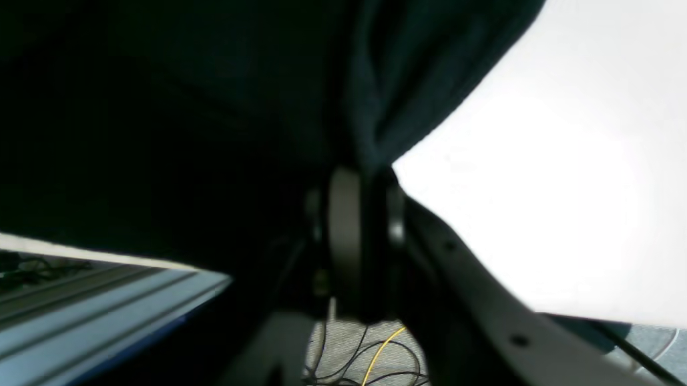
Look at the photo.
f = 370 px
Who's farther from the camera here, the spot at (408, 237) or the spot at (535, 368)?
(a) the spot at (408, 237)
(b) the spot at (535, 368)

(a) the spot at (408, 237)

Given the spot at (495, 313) and the spot at (434, 236), return the one closer to the camera.
(a) the spot at (495, 313)
(b) the spot at (434, 236)

(a) the spot at (495, 313)

Can you estimate how far the spot at (434, 236) is from the spot at (495, 313)?
(a) 1.4 centimeters
(b) 2.6 centimeters
(c) 0.8 centimeters

(b) 2.6 centimeters

Measure the spot at (535, 368) to the spot at (408, 237), straight line.
(a) 4.3 centimeters
(b) 2.3 centimeters

(a) 4.3 centimeters

